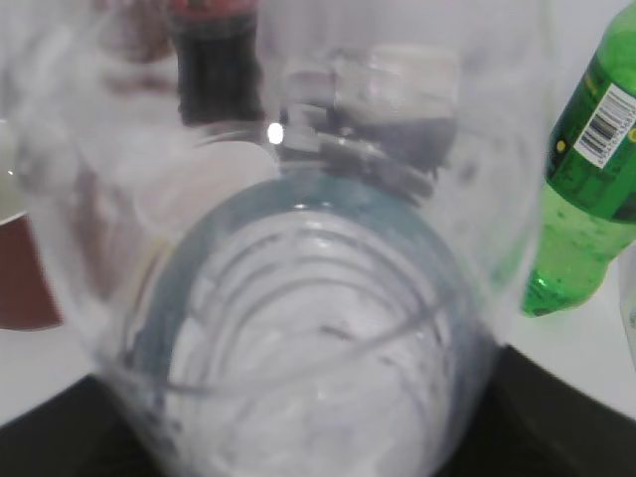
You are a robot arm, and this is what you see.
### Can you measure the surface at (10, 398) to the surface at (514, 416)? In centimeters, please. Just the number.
25.4

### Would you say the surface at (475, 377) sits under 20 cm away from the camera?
Yep.

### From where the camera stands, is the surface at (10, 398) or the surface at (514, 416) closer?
surface at (514, 416)

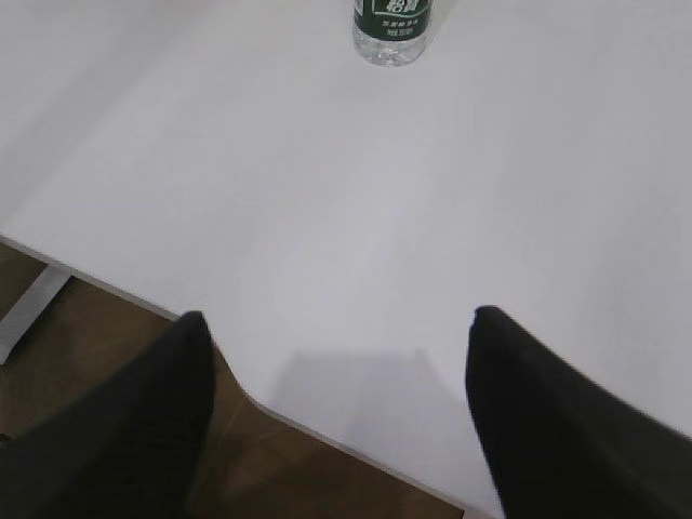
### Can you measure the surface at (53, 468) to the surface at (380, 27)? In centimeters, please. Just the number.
37.5

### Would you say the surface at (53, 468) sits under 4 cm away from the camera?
Nope.

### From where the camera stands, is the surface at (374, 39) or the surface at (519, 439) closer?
surface at (519, 439)

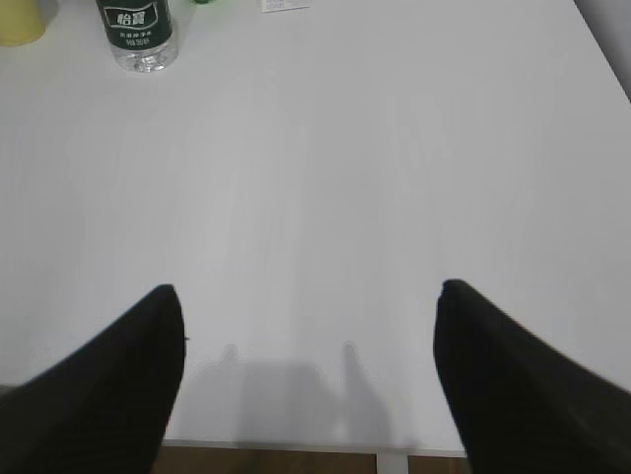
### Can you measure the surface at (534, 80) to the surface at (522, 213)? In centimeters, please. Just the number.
15.6

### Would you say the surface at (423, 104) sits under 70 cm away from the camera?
Yep.

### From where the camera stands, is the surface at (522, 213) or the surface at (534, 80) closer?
surface at (522, 213)

